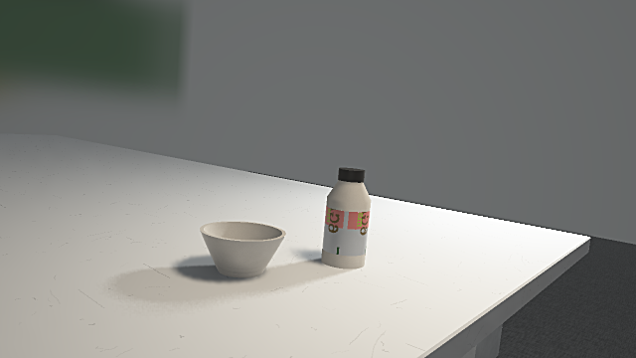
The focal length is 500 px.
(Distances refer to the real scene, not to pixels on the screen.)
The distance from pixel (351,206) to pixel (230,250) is 14.5 centimeters.
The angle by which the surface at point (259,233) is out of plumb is 25°.
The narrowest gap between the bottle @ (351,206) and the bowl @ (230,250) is 5.8 centimeters.
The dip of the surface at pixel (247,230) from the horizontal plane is 65°.
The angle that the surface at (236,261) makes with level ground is 63°.
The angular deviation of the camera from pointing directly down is 83°.
